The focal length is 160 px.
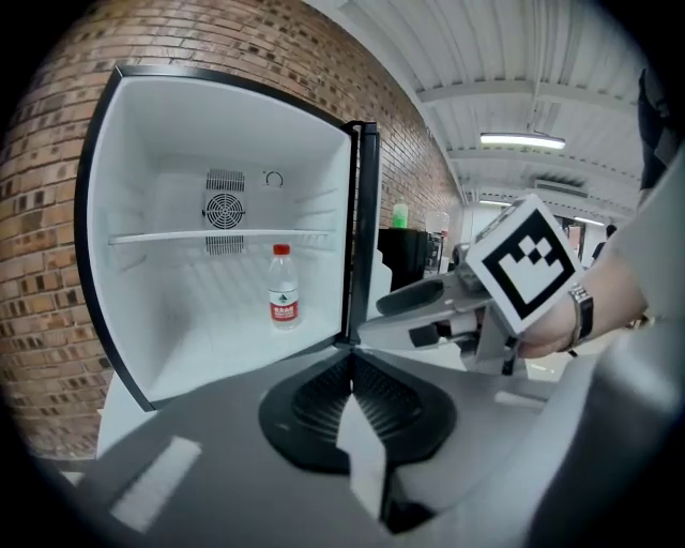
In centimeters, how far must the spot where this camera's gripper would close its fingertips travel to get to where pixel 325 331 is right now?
25.3

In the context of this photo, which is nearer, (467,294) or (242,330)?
(467,294)

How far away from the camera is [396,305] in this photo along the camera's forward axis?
209mm

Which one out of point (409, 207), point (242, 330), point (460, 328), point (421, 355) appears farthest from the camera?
point (409, 207)

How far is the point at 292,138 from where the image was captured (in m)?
0.248

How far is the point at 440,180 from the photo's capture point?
209.0cm

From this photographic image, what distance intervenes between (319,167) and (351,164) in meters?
0.080

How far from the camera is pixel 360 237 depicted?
295 millimetres

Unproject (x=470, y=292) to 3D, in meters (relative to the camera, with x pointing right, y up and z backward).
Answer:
(0.104, -0.018, -0.116)

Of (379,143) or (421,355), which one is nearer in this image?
(379,143)

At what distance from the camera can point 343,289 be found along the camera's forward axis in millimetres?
334

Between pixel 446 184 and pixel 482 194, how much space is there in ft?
10.160

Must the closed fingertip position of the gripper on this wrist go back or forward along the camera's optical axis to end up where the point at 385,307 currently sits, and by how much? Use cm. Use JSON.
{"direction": "forward", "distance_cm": 10.3}

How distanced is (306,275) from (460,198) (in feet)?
17.461

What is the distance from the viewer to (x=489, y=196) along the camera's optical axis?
3837 mm

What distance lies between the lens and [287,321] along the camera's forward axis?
0.315 m

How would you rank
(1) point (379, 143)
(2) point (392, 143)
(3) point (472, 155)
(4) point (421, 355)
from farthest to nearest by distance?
(3) point (472, 155), (2) point (392, 143), (4) point (421, 355), (1) point (379, 143)

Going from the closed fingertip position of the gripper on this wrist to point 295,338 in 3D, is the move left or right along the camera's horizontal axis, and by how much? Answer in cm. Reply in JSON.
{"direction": "left", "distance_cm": 11.3}

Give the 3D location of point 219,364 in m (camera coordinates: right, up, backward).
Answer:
(-0.212, -0.155, -0.206)

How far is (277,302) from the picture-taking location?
0.296 meters

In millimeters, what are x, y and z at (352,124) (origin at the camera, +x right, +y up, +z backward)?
(10, 279, -243)

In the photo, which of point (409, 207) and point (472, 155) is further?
point (472, 155)

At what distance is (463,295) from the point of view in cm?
11.8

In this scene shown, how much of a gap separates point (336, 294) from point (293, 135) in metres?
0.326

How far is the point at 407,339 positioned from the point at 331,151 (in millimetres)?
347

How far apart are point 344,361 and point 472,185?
5.377m

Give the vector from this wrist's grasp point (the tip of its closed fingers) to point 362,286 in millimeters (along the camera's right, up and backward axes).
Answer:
(22, 25, -206)
